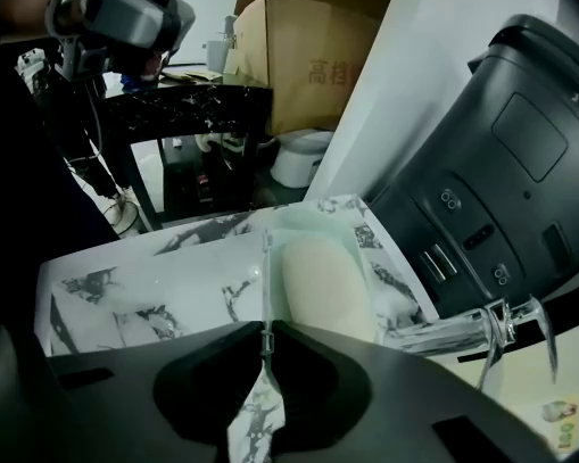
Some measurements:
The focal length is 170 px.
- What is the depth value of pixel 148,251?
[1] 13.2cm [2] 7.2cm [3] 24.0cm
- 1
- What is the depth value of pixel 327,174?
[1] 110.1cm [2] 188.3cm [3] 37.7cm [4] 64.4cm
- 4
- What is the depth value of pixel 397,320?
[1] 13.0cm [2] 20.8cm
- 2
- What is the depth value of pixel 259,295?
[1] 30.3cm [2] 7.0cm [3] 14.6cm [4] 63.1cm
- 1
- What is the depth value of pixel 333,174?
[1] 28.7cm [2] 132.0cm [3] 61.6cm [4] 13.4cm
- 3
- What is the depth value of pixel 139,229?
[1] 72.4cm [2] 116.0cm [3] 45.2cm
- 1
